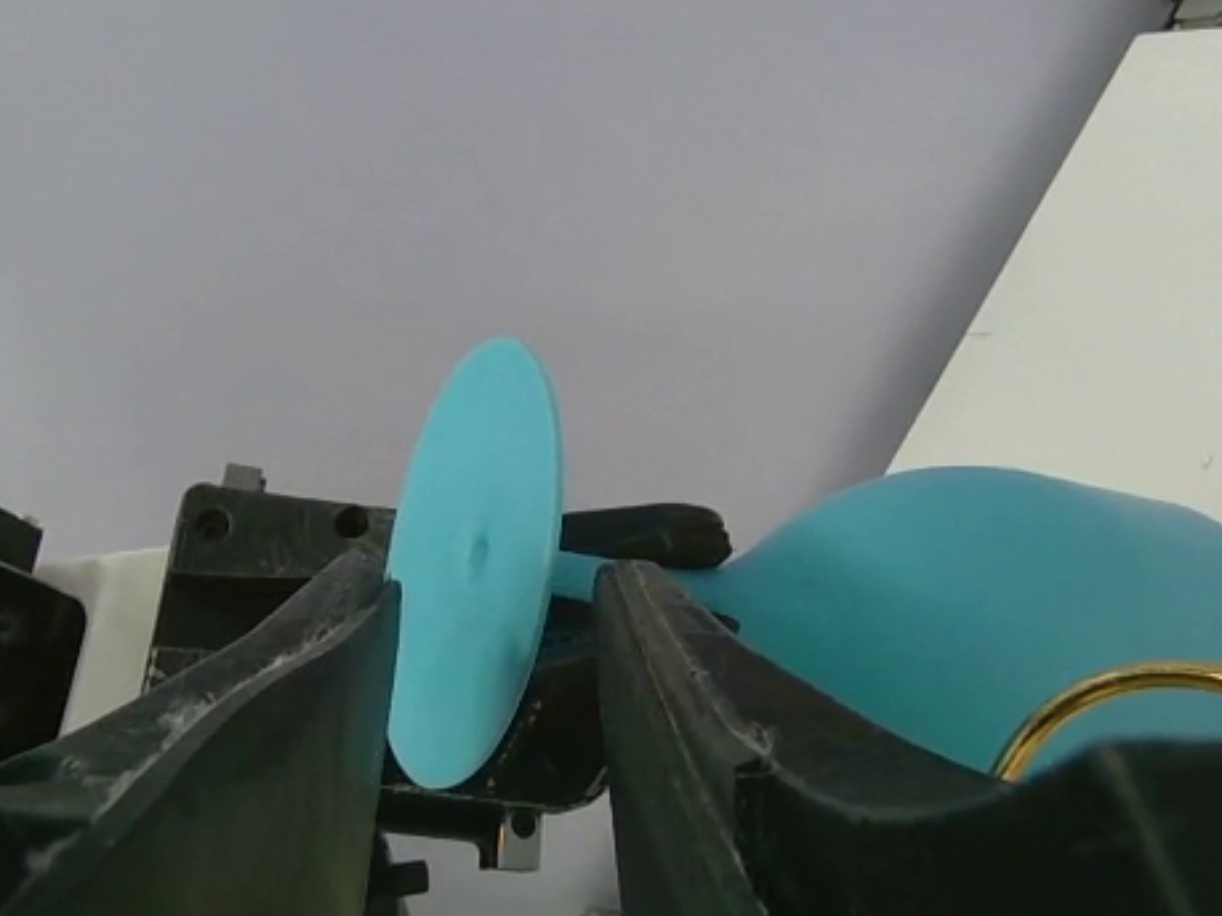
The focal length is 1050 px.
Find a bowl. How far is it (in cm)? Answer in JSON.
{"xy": [999, 608], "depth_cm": 18.9}
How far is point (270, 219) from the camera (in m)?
0.558
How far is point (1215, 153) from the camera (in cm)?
57.5
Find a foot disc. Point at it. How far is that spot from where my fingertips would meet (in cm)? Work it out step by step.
Where the fingertips would meet: at (494, 568), depth ≈ 14.9 cm
Foot disc: at (472, 565), depth ≈ 16.6 cm
Ahead = object depth − fingertip depth = 16.6 − 14.9 = 1.7 cm
Right of the fingertips ≈ -0.4 cm
Down from the fingertips ≈ 0.2 cm
Straight-line distance = √(ahead² + right² + down²) = √(1.7² + (-0.4)² + 0.2²) = 1.8 cm
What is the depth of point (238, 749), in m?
0.080
